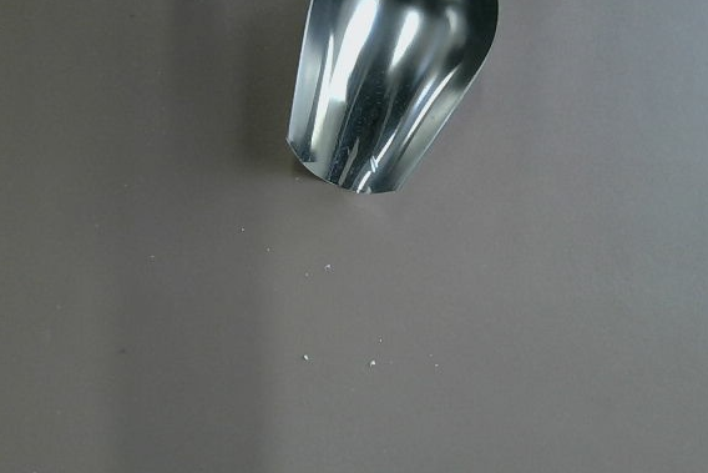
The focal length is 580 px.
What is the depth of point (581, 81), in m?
0.339
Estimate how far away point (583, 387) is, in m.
0.344
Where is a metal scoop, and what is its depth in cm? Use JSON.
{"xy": [403, 16], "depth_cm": 30.9}
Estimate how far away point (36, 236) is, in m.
0.330
